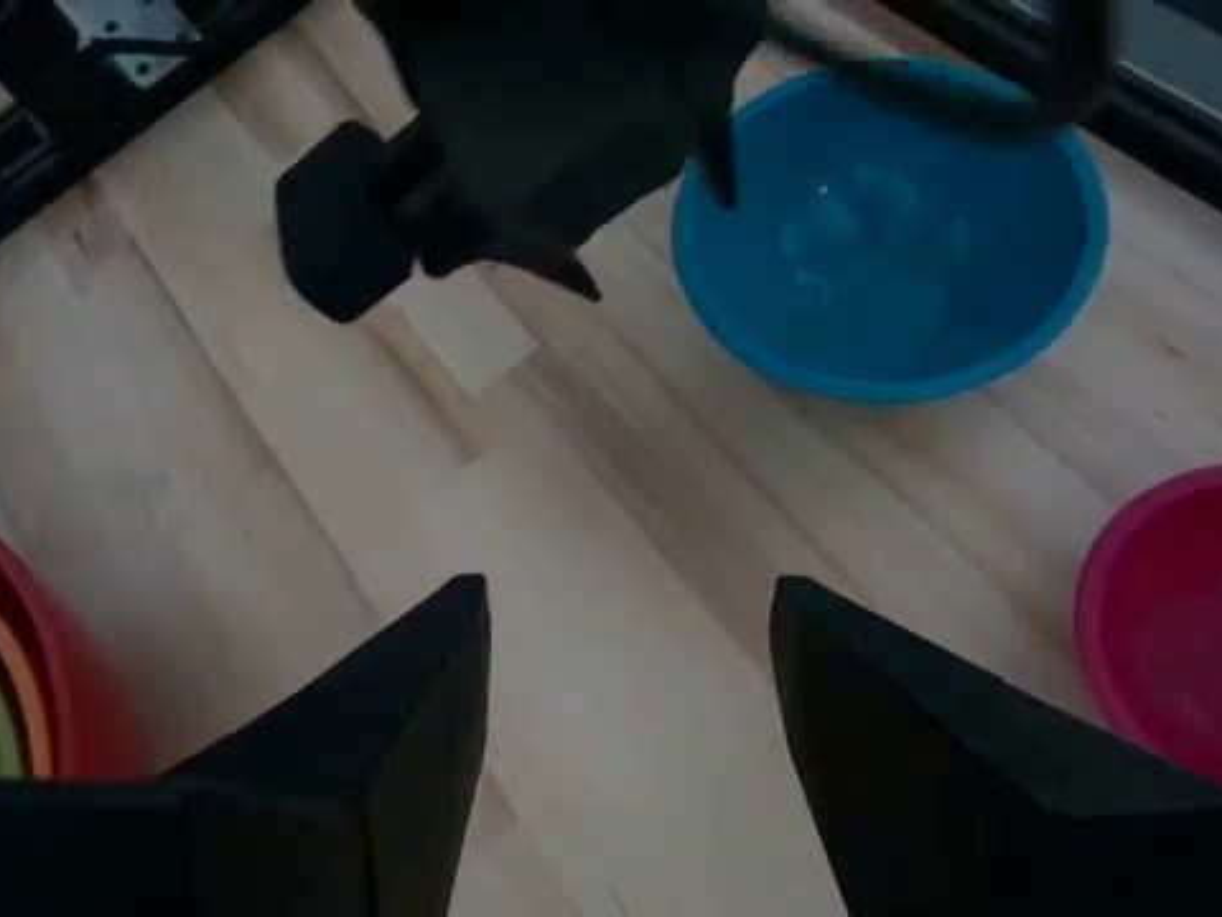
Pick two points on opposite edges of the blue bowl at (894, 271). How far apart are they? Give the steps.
Physical span ≈ 15.1 cm
Edge pixels: (678, 200), (1089, 297)
Span in the image = √((1089 − 678)² + (297 − 200)²) = 422 px
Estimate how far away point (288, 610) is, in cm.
37.9
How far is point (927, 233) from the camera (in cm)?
34.8
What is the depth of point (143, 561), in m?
0.407
